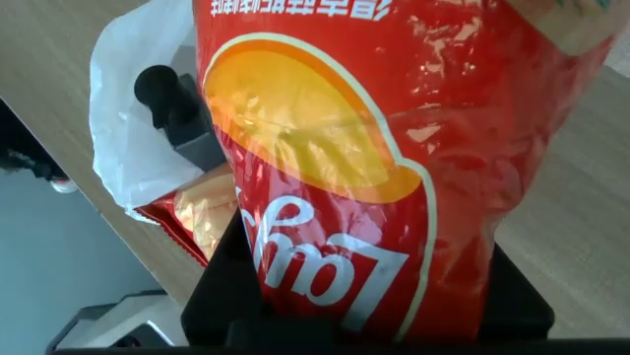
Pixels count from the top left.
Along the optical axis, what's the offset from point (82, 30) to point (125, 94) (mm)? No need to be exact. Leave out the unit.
-94

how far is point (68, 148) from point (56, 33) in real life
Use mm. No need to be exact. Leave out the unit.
162

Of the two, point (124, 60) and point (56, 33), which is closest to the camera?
point (124, 60)

